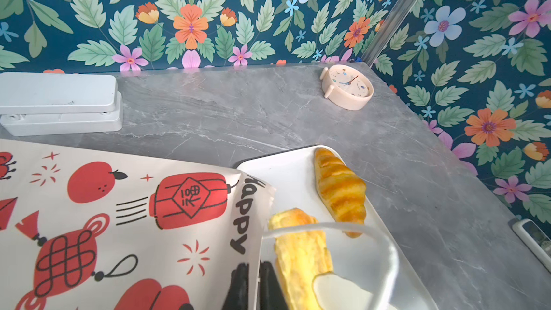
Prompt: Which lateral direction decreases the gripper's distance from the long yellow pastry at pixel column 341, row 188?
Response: right

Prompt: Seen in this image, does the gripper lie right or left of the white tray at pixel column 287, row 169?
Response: left

